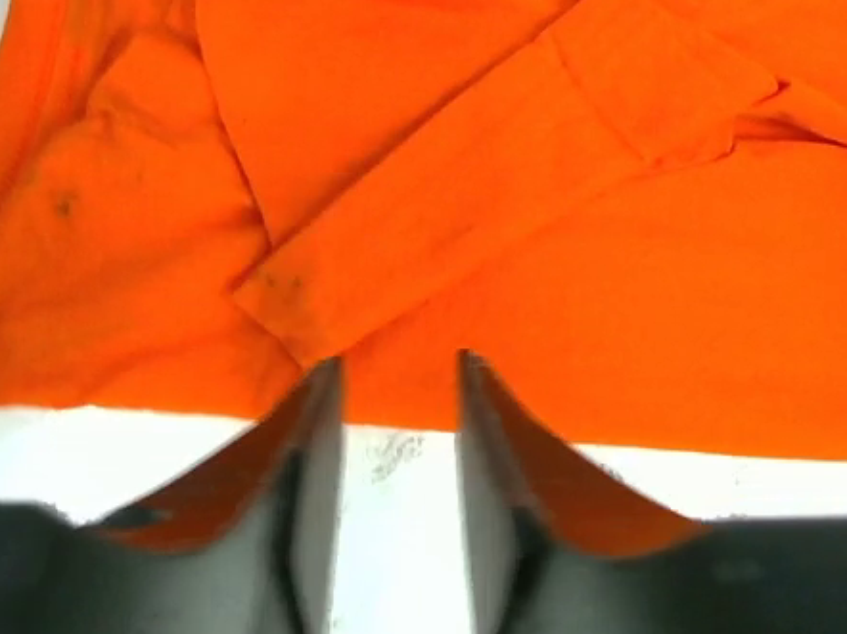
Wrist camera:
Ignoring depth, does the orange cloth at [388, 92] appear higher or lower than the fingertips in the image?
Higher

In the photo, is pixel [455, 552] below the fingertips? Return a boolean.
True

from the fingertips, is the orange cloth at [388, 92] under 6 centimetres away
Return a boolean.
False

